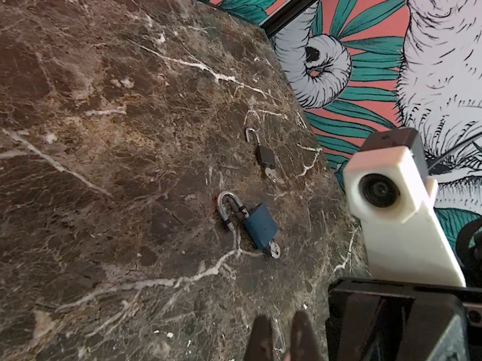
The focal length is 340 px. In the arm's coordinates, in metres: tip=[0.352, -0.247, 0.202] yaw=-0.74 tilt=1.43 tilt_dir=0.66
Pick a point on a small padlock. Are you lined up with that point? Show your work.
Small padlock: at (259, 222)
Going straight down, the gripper lands at: (284, 334)
Gap right in the picture ≈ 0.160 m (as if seen from straight overhead; perspective puts the point's pixel left of the landing spot)
Gap up in the picture ≈ 0.219 m
Picture right, in the arm's axes = (cos(yaw), sin(yaw)) = (cos(-0.74), sin(-0.74)) = (0.738, -0.674)
Picture up, in the arm's axes = (-sin(yaw), cos(yaw)) = (0.674, 0.738)
Move = gap right × picture right + gap up × picture up = 0.160 × (0.738, -0.674) + 0.219 × (0.674, 0.738) = (0.266, 0.054) m
New position = tip + move = (0.352, -0.247) + (0.266, 0.054) = (0.618, -0.193) m
Length of the move = √(0.266² + 0.054²) = 0.271 m
Lined up (within 0.02 m)? 0.271 ≥ 0.02, so no
